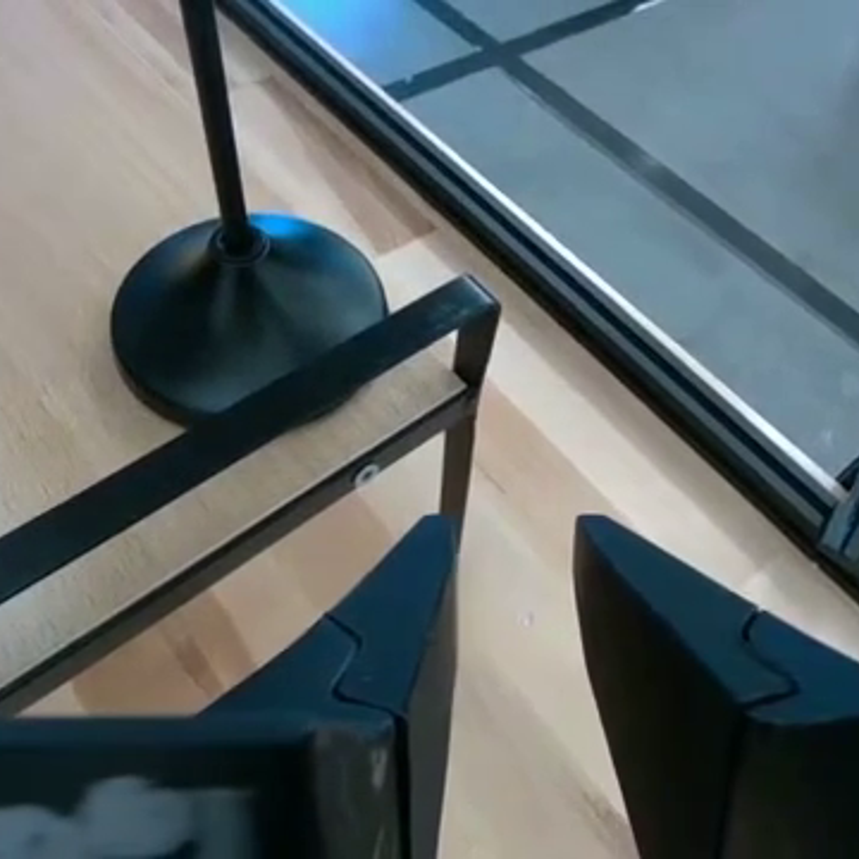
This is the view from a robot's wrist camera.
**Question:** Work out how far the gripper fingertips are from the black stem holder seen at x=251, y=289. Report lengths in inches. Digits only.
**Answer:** 4.2

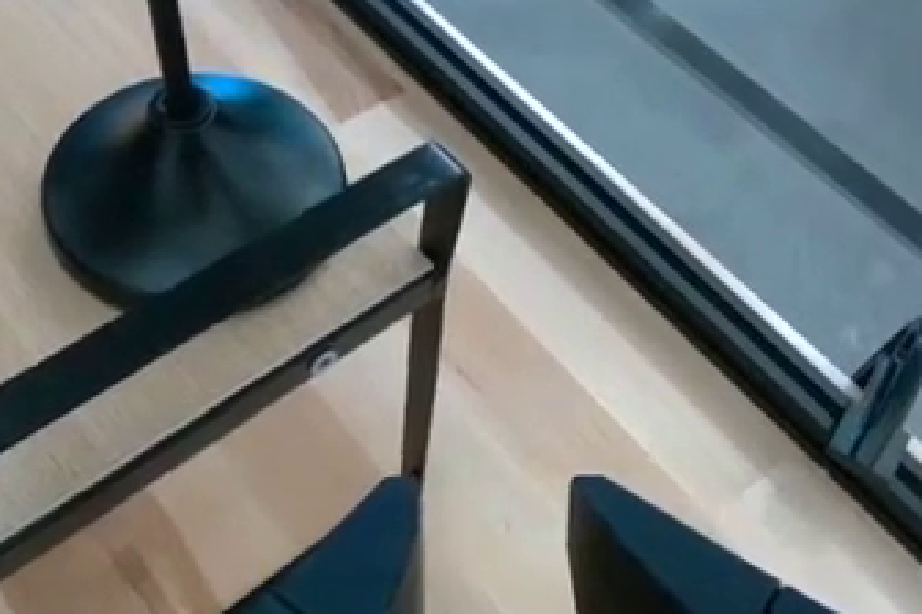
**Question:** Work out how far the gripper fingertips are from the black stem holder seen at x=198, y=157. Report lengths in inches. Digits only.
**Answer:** 4.7

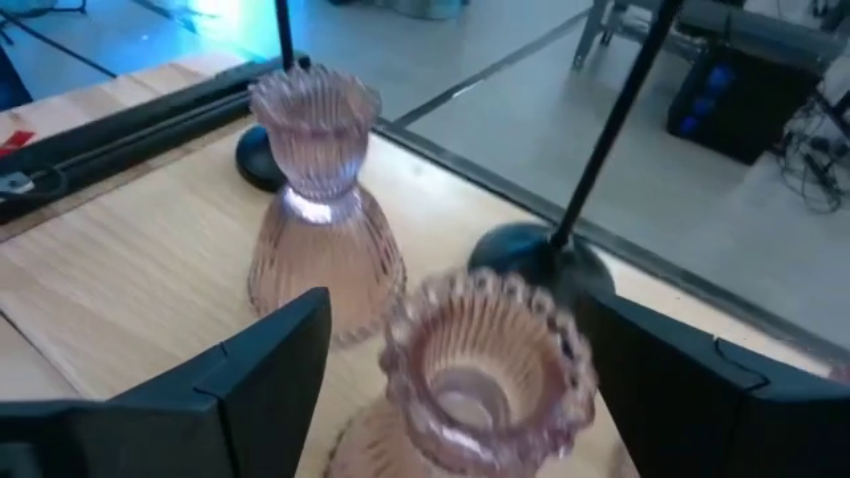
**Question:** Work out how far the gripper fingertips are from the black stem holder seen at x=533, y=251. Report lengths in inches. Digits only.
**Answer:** 3.7

